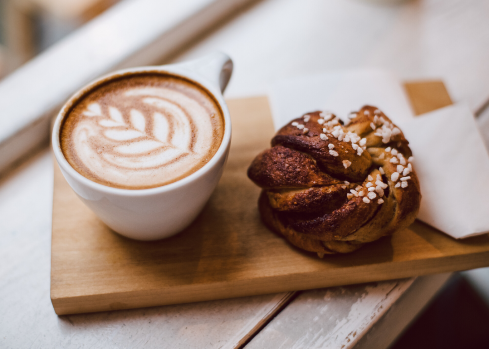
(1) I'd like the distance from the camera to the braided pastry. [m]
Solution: 0.286 metres
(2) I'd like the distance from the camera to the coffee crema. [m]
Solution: 0.291 metres
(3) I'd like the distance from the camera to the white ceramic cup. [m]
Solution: 0.263 metres
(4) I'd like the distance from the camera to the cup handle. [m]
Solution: 0.319 metres
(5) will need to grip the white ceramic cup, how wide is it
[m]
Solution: 0.091 metres
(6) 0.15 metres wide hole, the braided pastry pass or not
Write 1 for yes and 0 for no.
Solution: 1
